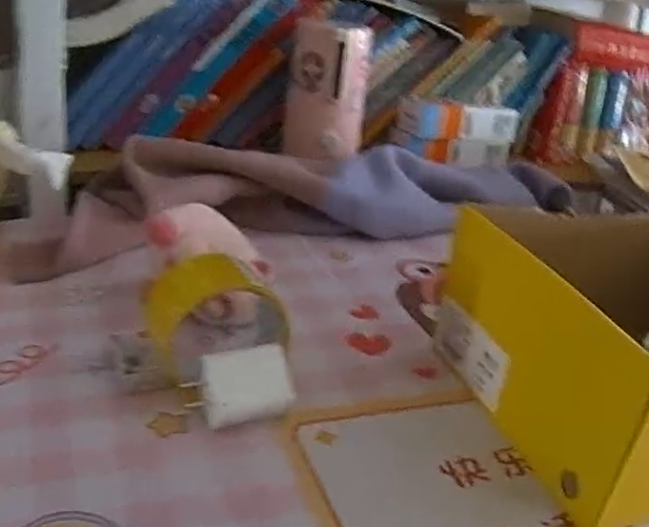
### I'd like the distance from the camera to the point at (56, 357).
Its depth is about 47.3 centimeters.

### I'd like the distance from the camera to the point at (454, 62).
Its depth is about 85.5 centimeters.

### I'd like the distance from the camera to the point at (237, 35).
Its depth is about 77.5 centimeters.

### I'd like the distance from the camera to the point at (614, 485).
Its depth is about 34.6 centimeters.

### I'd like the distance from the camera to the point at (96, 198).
Its depth is about 63.8 centimeters.

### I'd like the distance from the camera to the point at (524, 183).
Its depth is about 83.9 centimeters.

